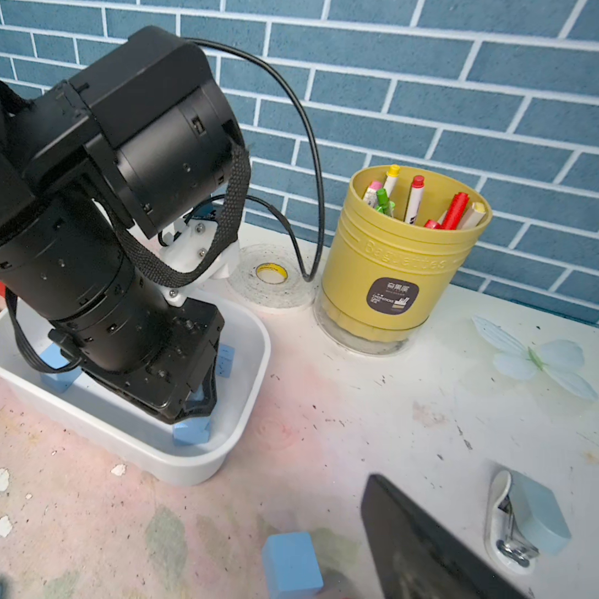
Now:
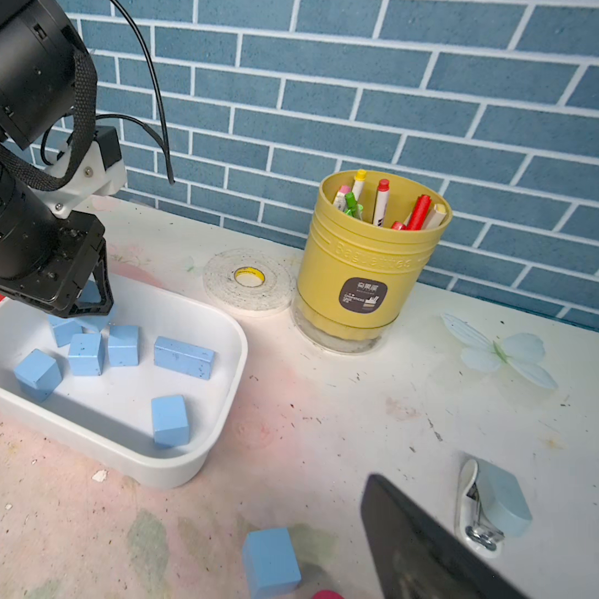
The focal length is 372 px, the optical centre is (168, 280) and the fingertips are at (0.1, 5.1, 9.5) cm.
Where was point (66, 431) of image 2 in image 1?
[86, 425]
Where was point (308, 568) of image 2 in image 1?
[329, 574]
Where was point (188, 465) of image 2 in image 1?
[208, 464]
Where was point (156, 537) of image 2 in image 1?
[174, 534]
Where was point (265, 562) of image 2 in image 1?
[286, 566]
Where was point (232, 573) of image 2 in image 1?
[251, 575]
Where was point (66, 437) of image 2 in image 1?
[86, 430]
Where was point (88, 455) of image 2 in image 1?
[108, 448]
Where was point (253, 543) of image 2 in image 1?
[274, 546]
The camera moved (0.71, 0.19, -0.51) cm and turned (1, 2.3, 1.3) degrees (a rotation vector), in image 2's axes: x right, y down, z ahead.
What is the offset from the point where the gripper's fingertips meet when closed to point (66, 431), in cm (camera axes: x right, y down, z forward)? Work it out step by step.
Same point in image 1: (86, 425)
Lens distortion: small
Corrected for the turn = (86, 425) rotated by (-1, -2.3, -1.3) degrees = (73, 436)
Parallax in x = 73 - 66 = 7 px, too small to triangulate
Estimated depth: about 29.2 cm
Right of the camera: about -8.0 cm
Down from the camera: about 11.1 cm
Offset = (right, down, depth) - fingertips = (-8.0, 11.1, 29.2) - (0.1, 5.1, 9.5) = (-8.1, 6.0, 19.7) cm
Would closing now pinch that exact spot? no
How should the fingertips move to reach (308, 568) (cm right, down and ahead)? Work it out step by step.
Same point in image 1: (329, 574)
Lens distortion: small
Corrected for the turn = (329, 574) rotated by (-1, -2.3, -1.3) degrees = (320, 576)
Parallax in x = 320 - 308 = 12 px
Pixels from centre = 320 - 168 = 152 px
Depth = (focal length * move right - pixels from centre * move ahead) / parallax = (372 * 0.71 - 152 * (-0.51)) / 12 = (264.12 - (-77.52)) / 12 = 341.64 / 12 = 28.5 cm
Right of the camera: about 10.7 cm
Down from the camera: about 20.6 cm
Offset = (right, down, depth) - fingertips = (10.7, 20.6, 28.5) - (0.1, 5.1, 9.5) = (10.6, 15.5, 19.0) cm
Would closing now pinch that exact spot? no
